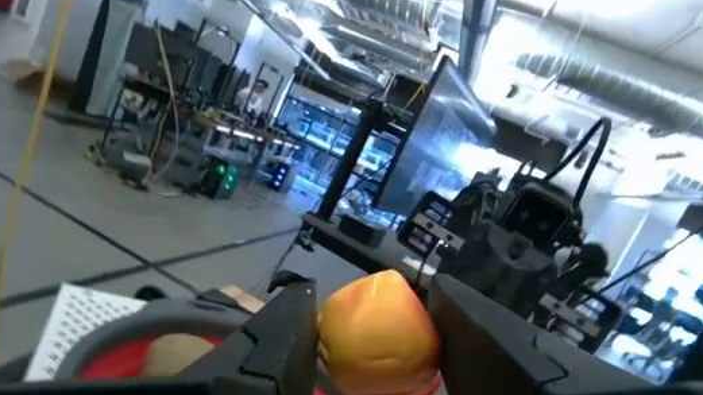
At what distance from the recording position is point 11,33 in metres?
5.75

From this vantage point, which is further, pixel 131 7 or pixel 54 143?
pixel 131 7

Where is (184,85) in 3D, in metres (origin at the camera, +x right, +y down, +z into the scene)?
(-1.764, -1.176, 4.558)

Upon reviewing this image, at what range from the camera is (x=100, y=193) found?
3597 millimetres

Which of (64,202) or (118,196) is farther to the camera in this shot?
(118,196)

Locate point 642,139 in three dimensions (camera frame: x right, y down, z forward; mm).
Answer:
(2833, -561, 4349)

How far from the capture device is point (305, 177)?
575.5 cm

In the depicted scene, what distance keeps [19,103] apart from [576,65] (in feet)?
19.89

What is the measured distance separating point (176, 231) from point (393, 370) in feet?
12.31

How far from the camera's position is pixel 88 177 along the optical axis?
3861 millimetres

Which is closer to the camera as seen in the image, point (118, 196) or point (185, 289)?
point (185, 289)

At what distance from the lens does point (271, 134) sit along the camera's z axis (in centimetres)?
552.0

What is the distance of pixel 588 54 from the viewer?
371.5 cm

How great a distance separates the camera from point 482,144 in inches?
61.28

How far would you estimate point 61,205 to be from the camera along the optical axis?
9.930ft

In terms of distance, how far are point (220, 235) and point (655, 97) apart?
3.84m

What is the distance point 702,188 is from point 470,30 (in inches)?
119.08

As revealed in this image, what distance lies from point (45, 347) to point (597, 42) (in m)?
4.31

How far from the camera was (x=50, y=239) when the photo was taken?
2.54 m

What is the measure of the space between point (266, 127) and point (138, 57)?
170.1cm

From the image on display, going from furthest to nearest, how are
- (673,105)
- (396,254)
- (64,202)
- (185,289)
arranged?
(673,105)
(64,202)
(185,289)
(396,254)

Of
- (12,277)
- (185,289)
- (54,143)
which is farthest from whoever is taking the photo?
(54,143)

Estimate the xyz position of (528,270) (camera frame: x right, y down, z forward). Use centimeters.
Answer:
(13.3, 5.5, 33.2)
